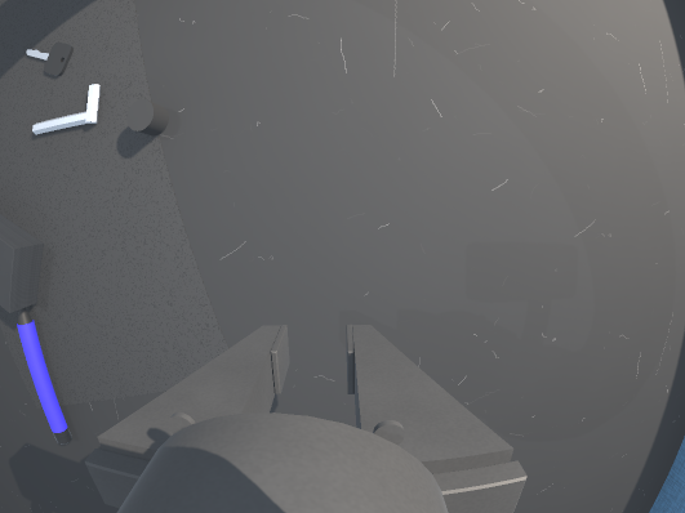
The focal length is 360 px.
From the lens, the spot at (619, 397) is about 8 in away.
The range from the camera to the marker seen at (41, 377) is 8 in.
In camera coordinates, the hex key seen at (75, 117) has a depth of 7 in.
The z-distance from the camera to the spot at (639, 192) is 7 in.
